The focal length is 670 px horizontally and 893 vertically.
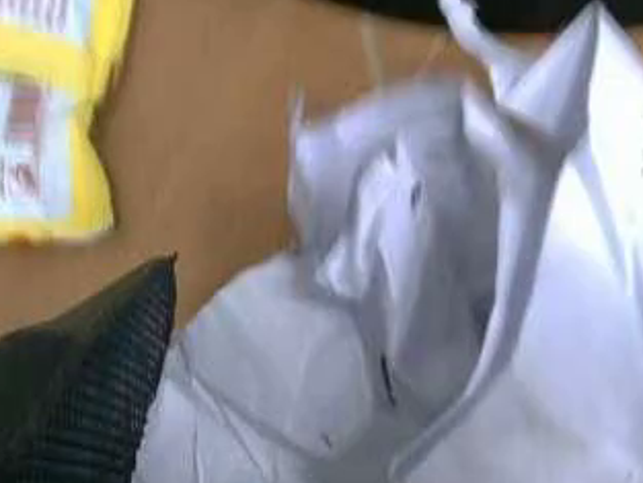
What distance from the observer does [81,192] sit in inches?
8.78

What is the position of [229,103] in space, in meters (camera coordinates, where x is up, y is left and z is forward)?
(0.037, 0.032, 0.242)

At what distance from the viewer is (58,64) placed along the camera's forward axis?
0.241 metres

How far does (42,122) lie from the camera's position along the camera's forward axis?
0.765ft

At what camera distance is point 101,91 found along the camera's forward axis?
0.243m

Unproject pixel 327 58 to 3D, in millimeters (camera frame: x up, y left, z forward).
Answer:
(50, -3, 243)

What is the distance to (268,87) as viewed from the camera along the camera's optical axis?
0.243 metres

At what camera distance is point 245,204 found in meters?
0.227

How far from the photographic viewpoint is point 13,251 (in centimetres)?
23.3

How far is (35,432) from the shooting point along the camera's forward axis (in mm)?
81

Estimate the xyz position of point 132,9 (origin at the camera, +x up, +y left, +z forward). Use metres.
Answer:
(0.066, 0.070, 0.260)

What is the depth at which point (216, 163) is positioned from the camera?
0.771ft
